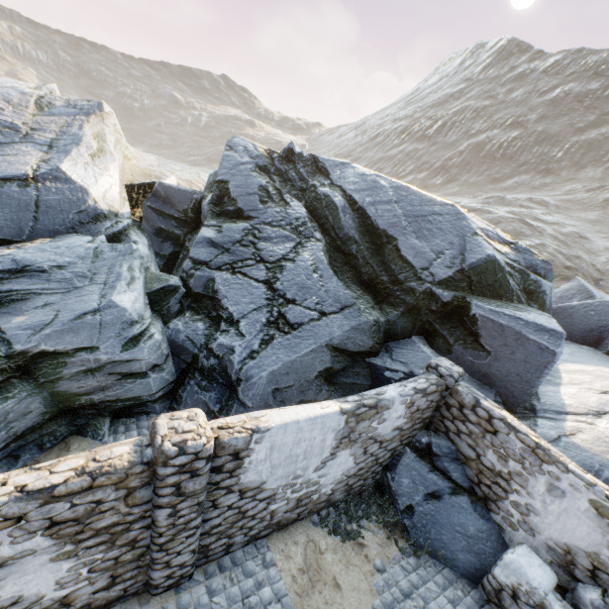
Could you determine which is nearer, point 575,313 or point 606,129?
point 575,313

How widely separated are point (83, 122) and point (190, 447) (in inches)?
578

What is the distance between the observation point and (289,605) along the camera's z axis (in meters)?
5.33

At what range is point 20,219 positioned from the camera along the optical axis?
9.31m

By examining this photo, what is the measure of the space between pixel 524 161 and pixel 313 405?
75.6m

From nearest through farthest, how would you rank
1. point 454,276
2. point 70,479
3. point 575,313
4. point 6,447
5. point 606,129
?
1. point 70,479
2. point 6,447
3. point 454,276
4. point 575,313
5. point 606,129

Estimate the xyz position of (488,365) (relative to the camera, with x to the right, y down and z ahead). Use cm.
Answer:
(518, 173, 888)

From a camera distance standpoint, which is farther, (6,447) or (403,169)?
(403,169)

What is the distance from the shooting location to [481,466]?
6.81 metres

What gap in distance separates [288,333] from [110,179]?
940 cm

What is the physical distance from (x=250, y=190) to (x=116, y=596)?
11.2 m

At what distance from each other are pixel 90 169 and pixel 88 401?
8.32m

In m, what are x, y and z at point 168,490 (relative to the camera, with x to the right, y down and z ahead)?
(-1.77, 2.43, 4.11)

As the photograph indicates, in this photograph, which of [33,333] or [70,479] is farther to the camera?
[33,333]

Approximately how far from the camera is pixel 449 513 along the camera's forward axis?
6842mm

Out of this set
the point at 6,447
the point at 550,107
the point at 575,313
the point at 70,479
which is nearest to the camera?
the point at 70,479

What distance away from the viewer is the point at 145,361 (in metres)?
7.46

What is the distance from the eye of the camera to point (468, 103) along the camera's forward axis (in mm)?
75874

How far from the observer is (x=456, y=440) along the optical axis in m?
7.22

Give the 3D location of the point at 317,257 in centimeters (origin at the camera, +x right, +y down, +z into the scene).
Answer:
(40, -144, 983)

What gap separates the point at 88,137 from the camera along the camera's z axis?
40.2 feet

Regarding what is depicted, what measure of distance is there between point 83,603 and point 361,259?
990cm

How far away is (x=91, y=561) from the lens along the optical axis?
4188 millimetres
